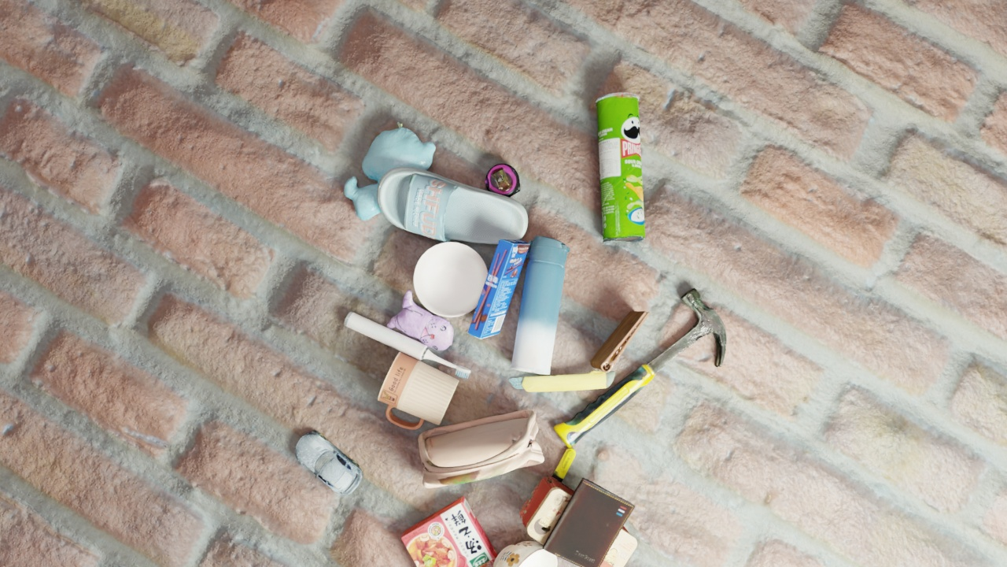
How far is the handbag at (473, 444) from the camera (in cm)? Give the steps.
Opposite edges: (419, 457), (537, 433)
Actual size parallel to the image plane: about 17.7 cm
Apparent size = sqrt((537 - 419)^2 + (457 - 433)^2) = 120 px
Focal length: about 720 px
Depth = focal length * actual size / apparent size = 720 * 17.7 / 120 = 106.2 cm
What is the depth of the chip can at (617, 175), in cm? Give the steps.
Opposite edges: (616, 92), (624, 241)
Actual size parallel to the image plane: about 24.0 cm
Apparent size = sqrt((624 - 616)^2 + (241 - 92)^2) = 149 px
Depth = focal length * actual size / apparent size = 720 * 24.0 / 149 = 116.0 cm
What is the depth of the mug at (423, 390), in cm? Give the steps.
Opposite edges: (383, 381), (446, 410)
Actual size parallel to the image plane: about 11.1 cm
Apparent size = sqrt((446 - 383)^2 + (410 - 381)^2) = 69 px
Depth = focal length * actual size / apparent size = 720 * 11.1 / 69 = 115.8 cm
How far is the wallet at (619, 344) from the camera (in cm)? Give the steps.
Opposite edges: (638, 311), (597, 369)
Actual size parallel to the image plane: about 11.3 cm
Apparent size = sqrt((638 - 597)^2 + (369 - 311)^2) = 71 px
Depth = focal length * actual size / apparent size = 720 * 11.3 / 71 = 114.6 cm
